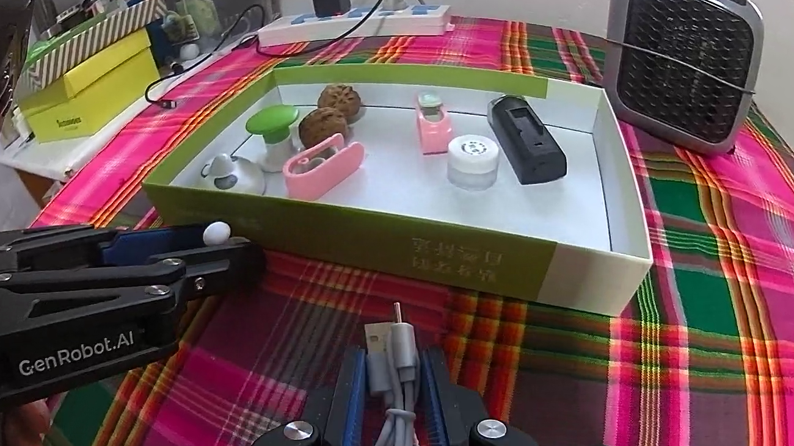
Operator: If the white ribbed bottle cap at (471, 152) tows the glossy pink clip-like gadget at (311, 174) behind it, which way is the pair heading in the image, left or right?
Robot: right
Operator: Were the wrist camera rolled upside down about its lens axis, would the glossy pink clip-like gadget show up to the right or left of the white ribbed bottle cap at (471, 152)?
Robot: right
